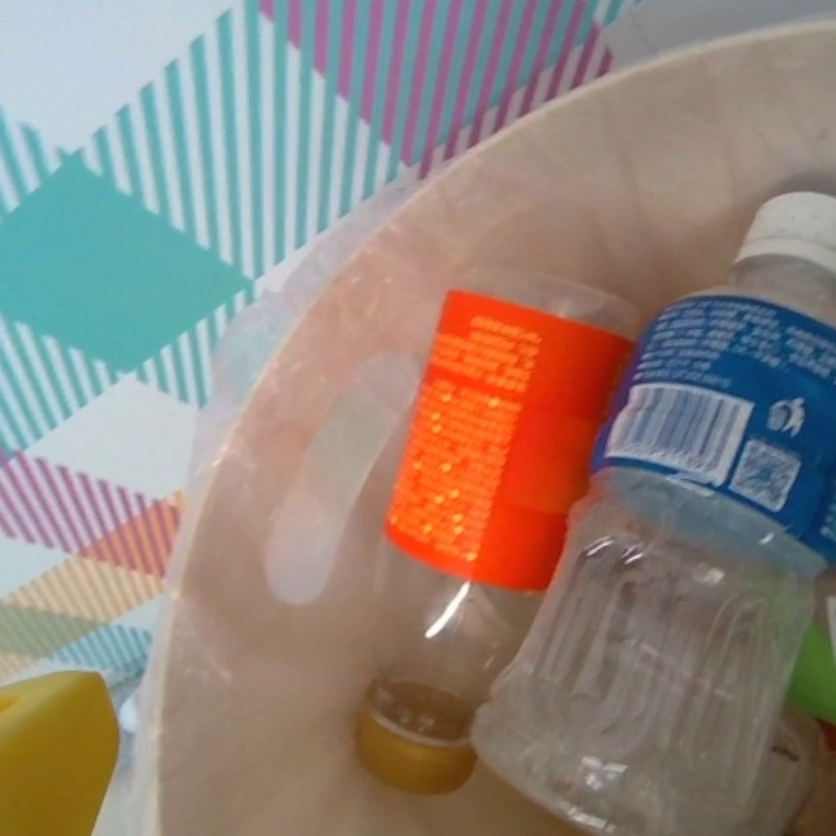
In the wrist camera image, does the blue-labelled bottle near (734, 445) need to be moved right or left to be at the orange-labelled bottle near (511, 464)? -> Left
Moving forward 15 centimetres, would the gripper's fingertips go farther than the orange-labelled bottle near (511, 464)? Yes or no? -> Yes
